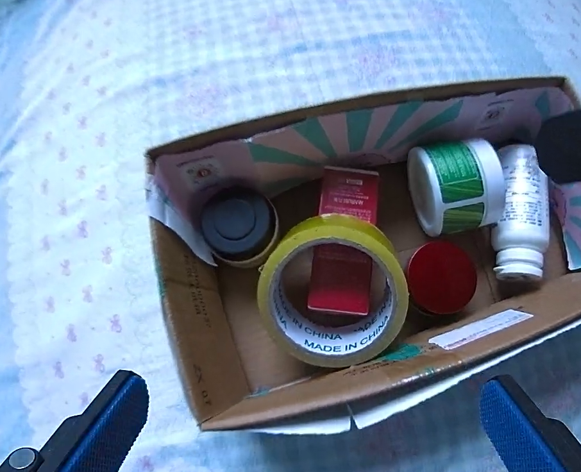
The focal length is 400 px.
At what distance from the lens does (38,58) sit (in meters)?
0.404

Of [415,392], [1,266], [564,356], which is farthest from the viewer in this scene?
[1,266]

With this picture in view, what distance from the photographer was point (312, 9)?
378mm

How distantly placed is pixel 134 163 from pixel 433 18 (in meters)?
0.345

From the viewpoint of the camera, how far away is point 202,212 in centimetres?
27.5

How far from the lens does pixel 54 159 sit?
357 millimetres

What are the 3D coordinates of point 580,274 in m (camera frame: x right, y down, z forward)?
(0.234, 0.027, 0.257)

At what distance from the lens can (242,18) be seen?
1.254 ft

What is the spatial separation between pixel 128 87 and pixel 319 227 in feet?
0.909

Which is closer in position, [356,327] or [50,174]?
[356,327]

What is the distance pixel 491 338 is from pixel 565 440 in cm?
14.7

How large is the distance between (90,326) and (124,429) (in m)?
0.250

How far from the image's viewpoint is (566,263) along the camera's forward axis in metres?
0.287

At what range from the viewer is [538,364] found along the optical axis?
271 millimetres

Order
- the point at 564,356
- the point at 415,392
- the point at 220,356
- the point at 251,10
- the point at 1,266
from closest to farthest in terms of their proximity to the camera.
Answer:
the point at 415,392
the point at 220,356
the point at 564,356
the point at 1,266
the point at 251,10

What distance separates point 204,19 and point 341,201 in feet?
0.912

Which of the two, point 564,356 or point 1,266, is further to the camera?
point 1,266

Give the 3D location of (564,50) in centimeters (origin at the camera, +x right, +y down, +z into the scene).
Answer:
(32.0, -23.1, 34.9)

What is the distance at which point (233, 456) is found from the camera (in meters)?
0.271

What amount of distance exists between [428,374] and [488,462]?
0.504 feet

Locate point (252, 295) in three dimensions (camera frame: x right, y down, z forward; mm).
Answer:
(-30, 46, 301)

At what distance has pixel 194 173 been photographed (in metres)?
0.264

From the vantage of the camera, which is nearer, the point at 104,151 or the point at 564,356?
the point at 564,356
